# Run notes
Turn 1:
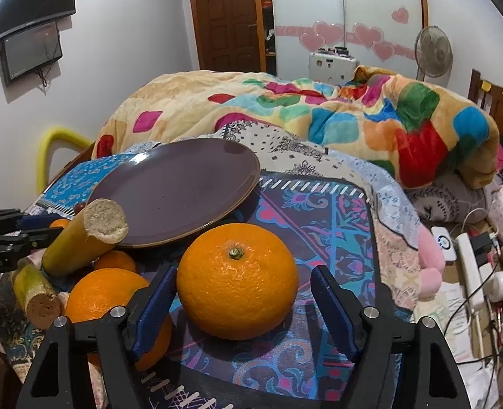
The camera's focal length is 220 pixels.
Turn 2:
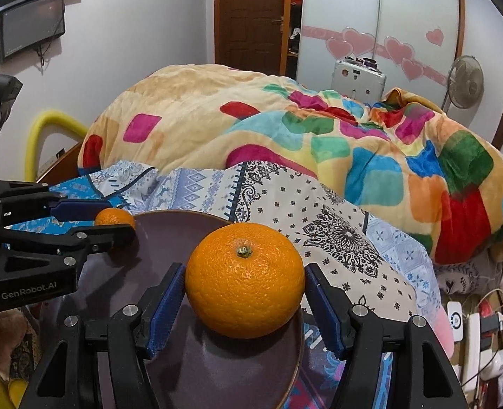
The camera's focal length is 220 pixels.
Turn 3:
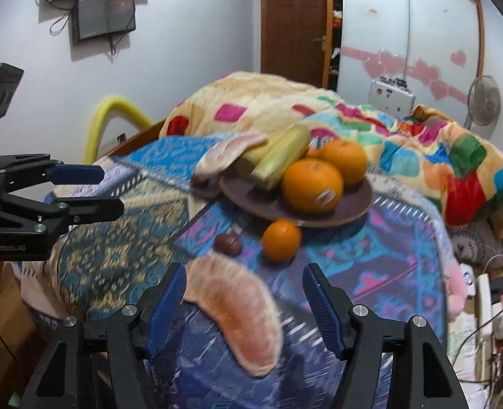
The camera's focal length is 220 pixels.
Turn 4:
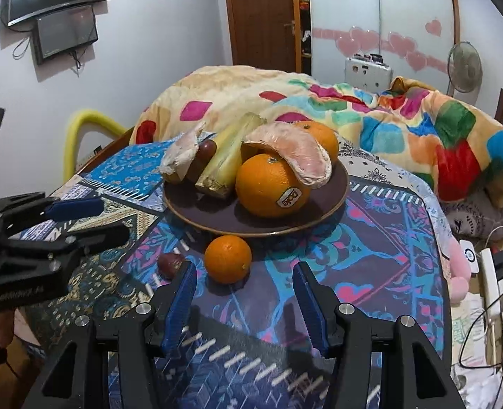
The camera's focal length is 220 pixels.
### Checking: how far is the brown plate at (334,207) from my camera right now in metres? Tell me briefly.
Around 0.171 m.

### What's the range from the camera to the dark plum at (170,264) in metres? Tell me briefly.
Approximately 0.148 m.

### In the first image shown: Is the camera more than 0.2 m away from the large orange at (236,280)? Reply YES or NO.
NO

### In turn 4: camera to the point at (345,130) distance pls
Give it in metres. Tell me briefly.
Depth: 0.445 m.

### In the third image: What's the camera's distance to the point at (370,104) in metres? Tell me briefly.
Close to 1.364 m.

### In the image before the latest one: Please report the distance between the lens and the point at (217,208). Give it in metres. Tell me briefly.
It's roughly 0.236 m from the lens.

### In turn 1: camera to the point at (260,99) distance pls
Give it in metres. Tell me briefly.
About 0.557 m.

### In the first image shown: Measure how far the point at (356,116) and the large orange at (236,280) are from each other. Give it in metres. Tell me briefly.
About 0.523 m.

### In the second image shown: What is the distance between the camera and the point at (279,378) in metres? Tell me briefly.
It's roughly 0.091 m from the lens.

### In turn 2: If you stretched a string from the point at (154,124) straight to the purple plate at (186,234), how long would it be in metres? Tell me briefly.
Just about 0.358 m.

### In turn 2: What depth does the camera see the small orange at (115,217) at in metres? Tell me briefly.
Maybe 0.142 m.

